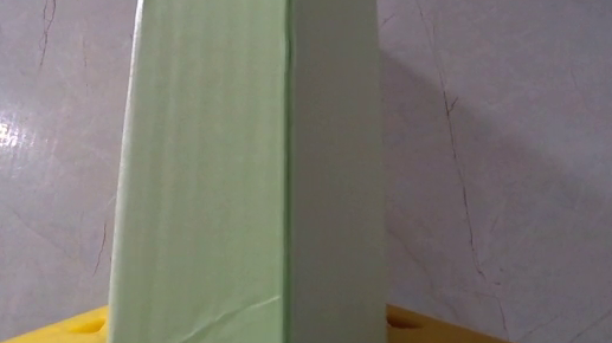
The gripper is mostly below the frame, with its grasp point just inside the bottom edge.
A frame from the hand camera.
Seen from the hand camera, aiming at the pale light-green thin-card paper box seen at [220, 129] calls for a shift up.
The left-right offset of the pale light-green thin-card paper box seen at [220, 129] with respect to the end effector is 0.004 metres to the left.
